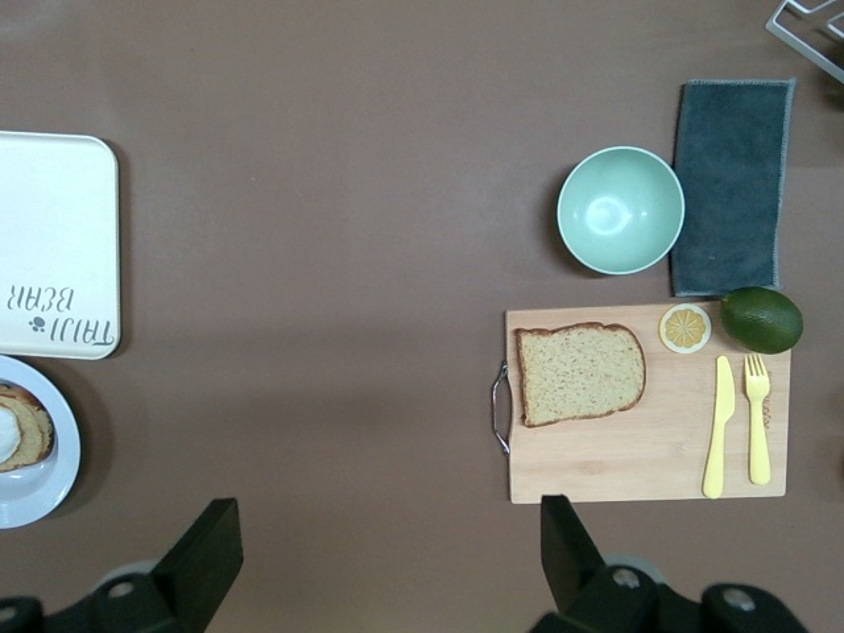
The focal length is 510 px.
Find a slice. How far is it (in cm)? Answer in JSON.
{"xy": [584, 368], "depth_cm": 59.9}
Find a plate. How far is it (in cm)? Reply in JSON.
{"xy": [60, 243], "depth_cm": 61.1}
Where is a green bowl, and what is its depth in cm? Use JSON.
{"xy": [623, 205], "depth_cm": 57.8}
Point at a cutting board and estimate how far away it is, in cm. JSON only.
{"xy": [640, 454], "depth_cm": 60.7}
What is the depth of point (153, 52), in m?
0.587
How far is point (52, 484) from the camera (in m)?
0.617
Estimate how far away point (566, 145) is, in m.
0.581
